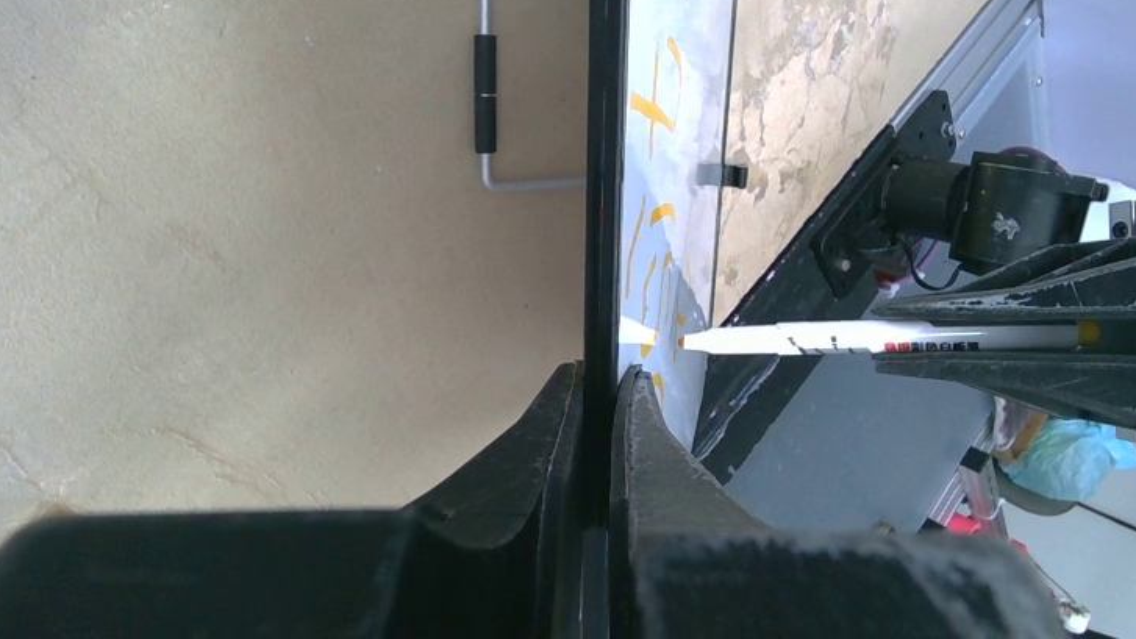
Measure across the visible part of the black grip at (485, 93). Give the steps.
True size ≈ 5.4 cm
Endpoints: (485, 35), (485, 153)
Apparent size = 153 − 35 = 118 px
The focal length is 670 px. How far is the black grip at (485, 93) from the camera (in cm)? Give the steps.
Distance from the camera = focal length × true size ÷ apparent size = 670 × 5.4 ÷ 118 = 30.7 cm
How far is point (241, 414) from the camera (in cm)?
28.0
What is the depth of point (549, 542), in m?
0.074
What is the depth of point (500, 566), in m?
0.046
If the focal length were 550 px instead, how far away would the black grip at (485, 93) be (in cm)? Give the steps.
Distance from the camera = focal length × true size ÷ apparent size = 550 × 5.4 ÷ 118 = 25.2 cm
